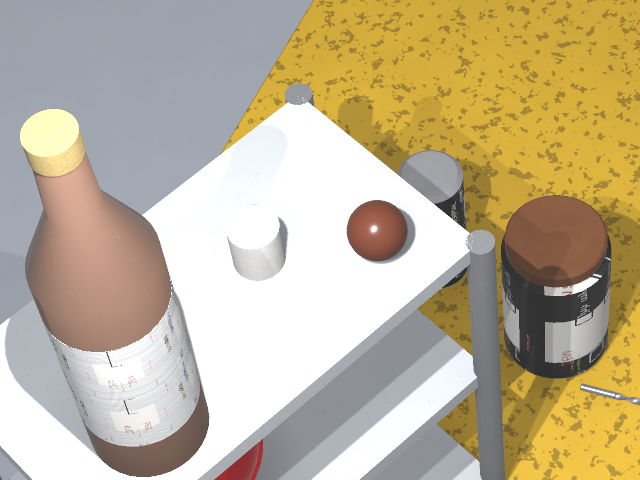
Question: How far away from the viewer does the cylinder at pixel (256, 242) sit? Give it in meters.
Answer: 1.27

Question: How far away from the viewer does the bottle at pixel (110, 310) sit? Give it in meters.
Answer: 1.07

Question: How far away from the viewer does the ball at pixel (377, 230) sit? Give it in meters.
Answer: 1.26

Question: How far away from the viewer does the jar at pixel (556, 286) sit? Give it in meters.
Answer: 1.51

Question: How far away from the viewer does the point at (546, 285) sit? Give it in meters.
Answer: 1.51

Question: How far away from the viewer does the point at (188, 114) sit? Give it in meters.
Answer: 2.91

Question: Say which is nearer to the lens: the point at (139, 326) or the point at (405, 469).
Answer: point at (139, 326)

